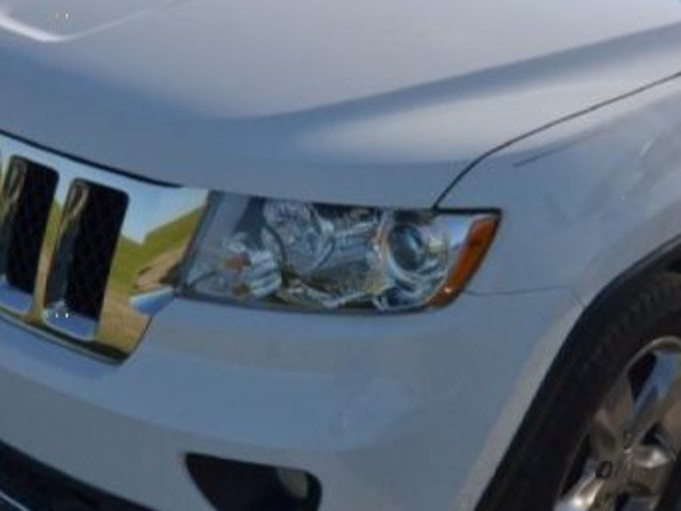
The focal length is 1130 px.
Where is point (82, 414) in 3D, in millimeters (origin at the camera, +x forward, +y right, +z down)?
(1823, -400, 248)

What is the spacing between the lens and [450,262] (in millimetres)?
1712

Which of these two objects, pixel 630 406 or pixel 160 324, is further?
pixel 630 406

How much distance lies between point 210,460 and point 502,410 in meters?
0.46

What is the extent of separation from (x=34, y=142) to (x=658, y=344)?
1.19 m

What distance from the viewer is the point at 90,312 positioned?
1879 millimetres

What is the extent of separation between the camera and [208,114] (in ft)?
5.89

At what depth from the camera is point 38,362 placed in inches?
74.1

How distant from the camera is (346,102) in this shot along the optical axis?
5.97 feet

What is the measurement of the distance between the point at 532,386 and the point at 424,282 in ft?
0.87

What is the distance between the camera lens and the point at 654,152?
1943 mm

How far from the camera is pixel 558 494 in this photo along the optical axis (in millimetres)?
1961

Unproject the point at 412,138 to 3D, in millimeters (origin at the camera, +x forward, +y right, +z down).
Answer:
(1752, 113, -183)

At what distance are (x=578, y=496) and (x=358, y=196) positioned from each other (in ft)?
2.65

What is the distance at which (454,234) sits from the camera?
1.72 metres

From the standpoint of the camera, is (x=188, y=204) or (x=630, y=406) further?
(x=630, y=406)

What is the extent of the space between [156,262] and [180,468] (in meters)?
0.32

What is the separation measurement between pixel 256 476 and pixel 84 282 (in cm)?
42

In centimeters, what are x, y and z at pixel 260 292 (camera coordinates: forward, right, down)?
(175, -12, 6)

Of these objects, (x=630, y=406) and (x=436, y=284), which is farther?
(x=630, y=406)

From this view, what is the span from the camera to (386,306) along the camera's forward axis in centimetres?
172
